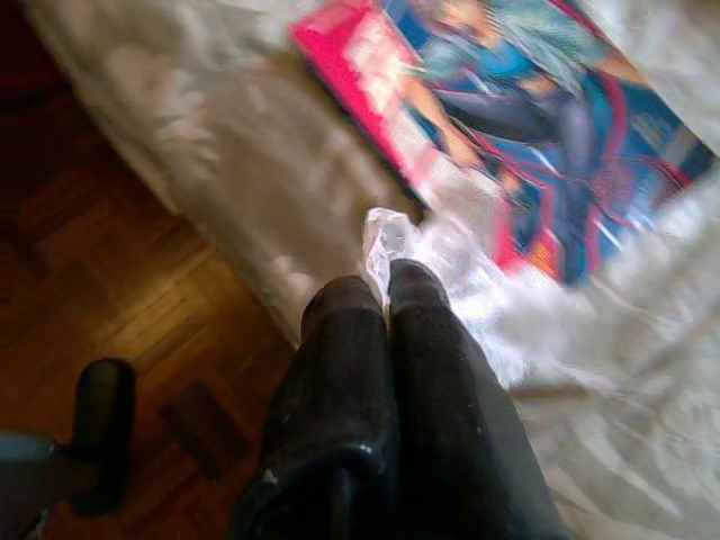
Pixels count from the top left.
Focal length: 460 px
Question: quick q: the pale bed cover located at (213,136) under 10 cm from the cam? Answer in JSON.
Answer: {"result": false}

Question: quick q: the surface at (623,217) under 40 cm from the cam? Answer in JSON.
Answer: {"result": true}

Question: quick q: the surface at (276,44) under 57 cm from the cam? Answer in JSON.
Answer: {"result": true}

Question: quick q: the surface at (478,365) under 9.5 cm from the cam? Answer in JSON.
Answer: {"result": true}

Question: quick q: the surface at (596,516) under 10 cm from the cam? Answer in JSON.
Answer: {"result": false}

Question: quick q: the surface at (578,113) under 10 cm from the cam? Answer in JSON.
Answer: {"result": false}

